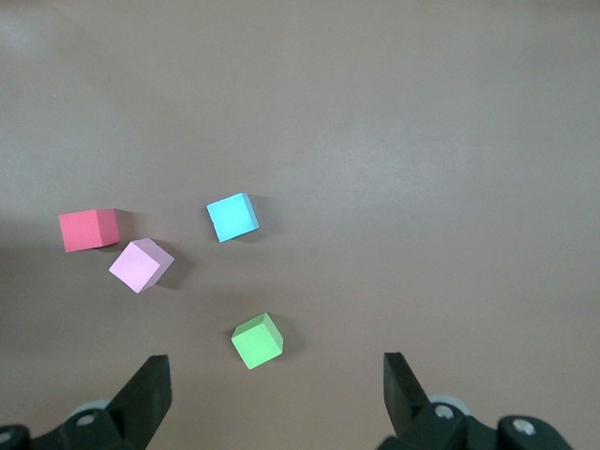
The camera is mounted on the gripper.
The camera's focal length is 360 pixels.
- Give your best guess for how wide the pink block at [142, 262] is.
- Approximately 7.1 centimeters.
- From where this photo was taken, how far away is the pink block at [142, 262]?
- Approximately 56.3 centimeters.
